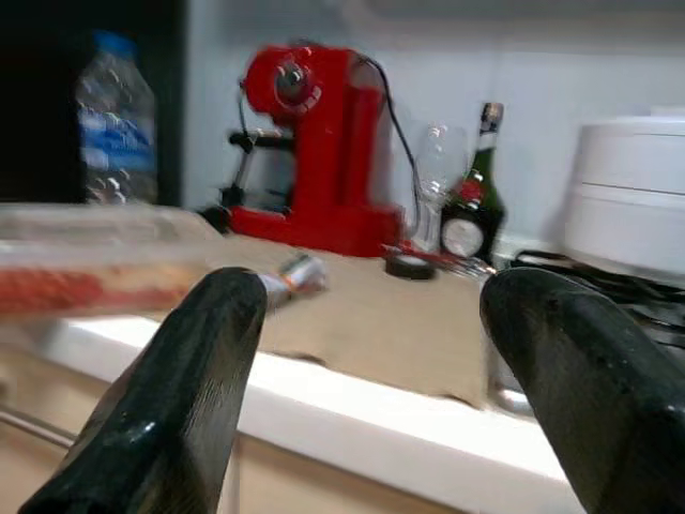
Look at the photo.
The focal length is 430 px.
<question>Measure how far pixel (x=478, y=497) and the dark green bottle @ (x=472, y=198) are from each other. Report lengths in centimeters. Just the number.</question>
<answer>47.3</answer>
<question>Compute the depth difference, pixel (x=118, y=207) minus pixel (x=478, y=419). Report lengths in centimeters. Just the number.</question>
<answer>16.9</answer>
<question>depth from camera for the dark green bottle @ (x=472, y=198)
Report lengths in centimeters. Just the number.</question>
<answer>63.1</answer>
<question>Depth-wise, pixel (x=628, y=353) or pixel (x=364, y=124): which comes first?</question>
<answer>pixel (x=628, y=353)</answer>
